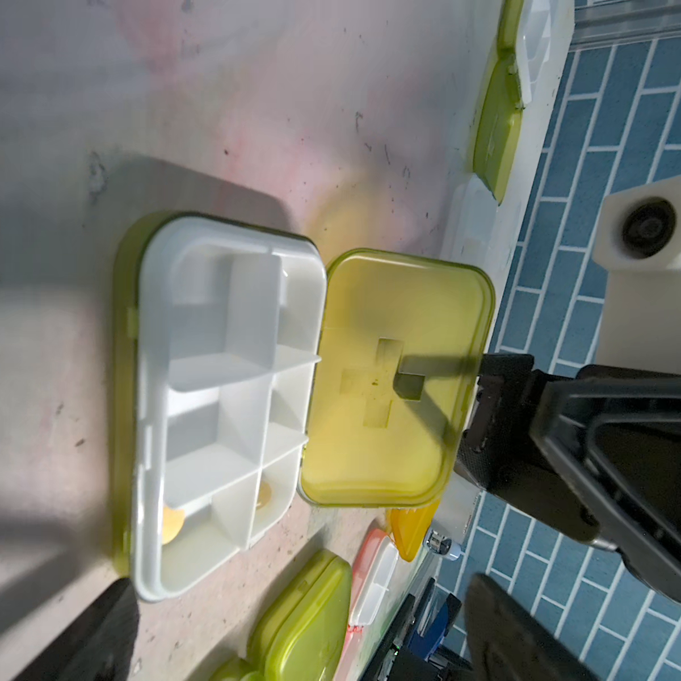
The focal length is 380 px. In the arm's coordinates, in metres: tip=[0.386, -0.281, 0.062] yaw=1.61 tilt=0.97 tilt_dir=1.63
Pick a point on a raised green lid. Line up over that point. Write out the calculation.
Raised green lid: at (389, 382)
Spot straight below the gripper: (195, 510)
Gap right in the image ~ 0.074 m
Gap up in the image ~ 0.017 m
Image right, in the arm's axes = (cos(yaw), sin(yaw)) = (cos(1.61), sin(1.61)) = (-0.039, 0.999)
Image up, in the arm's axes = (-sin(yaw), cos(yaw)) = (-0.999, -0.039)
Move = gap right * image right + gap up * image up = 0.074 * (-0.039, 0.999) + 0.017 * (-0.999, -0.039) = (-0.020, 0.073) m
New position = tip + move = (0.386, -0.281) + (-0.020, 0.073) = (0.366, -0.208) m
Distance to move = sqrt((-0.020)**2 + 0.073**2) = 0.076 m
Already lined up (within 0.02 m)? 0.076 >= 0.02, so no
